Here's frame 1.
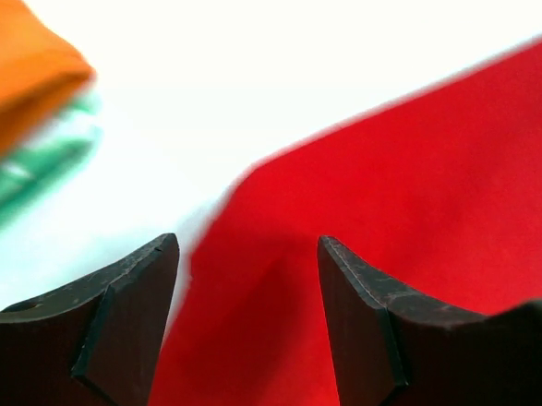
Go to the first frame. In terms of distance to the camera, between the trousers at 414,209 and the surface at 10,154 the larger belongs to the trousers at 414,209.
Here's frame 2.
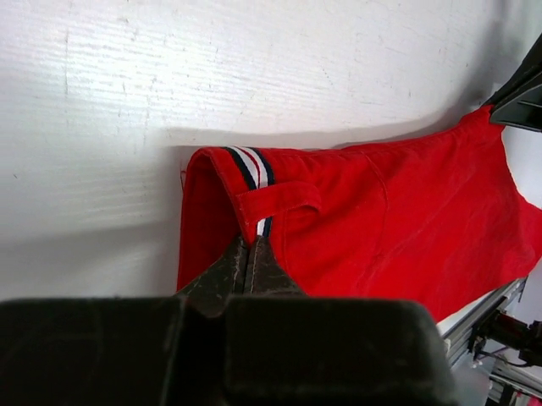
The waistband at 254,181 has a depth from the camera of 14.9 cm.
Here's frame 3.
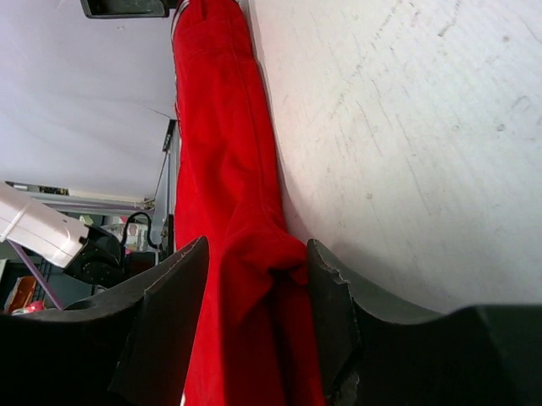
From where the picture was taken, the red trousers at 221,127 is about 24.8 cm away.
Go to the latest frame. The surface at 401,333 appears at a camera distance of 4.6 cm.
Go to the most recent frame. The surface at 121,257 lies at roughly 54.1 cm from the camera.
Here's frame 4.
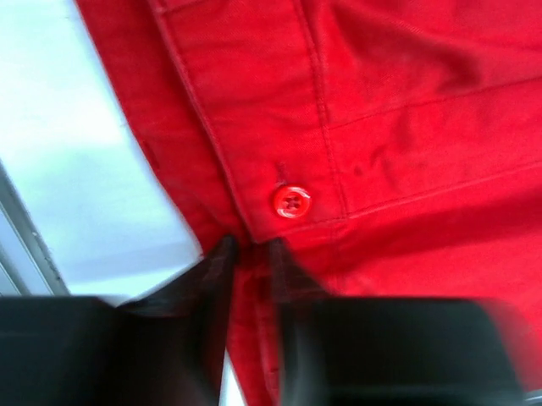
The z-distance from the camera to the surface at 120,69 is 10.4 cm.
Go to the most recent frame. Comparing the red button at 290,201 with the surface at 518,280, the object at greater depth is the surface at 518,280.
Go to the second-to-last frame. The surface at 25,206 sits 46.2 cm from the camera.
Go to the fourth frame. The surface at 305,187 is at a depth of 12.6 cm.
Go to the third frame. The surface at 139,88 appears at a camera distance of 62.7 cm.
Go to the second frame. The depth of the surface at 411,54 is 26.1 cm.
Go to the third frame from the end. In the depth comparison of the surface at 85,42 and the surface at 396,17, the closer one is the surface at 85,42.
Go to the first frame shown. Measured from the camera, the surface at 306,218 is 19.9 cm away.
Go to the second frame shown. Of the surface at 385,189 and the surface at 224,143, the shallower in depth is the surface at 224,143.
